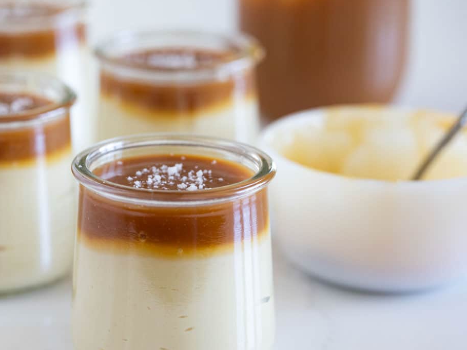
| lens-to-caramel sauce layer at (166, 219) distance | 44.1 cm |
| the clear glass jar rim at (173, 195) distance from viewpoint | 43.8 cm |
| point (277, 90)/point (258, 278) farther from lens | point (277, 90) |
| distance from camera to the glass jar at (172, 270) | 44.3 cm |
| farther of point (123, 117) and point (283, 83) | point (283, 83) |
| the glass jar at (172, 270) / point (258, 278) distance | 3.5 cm |
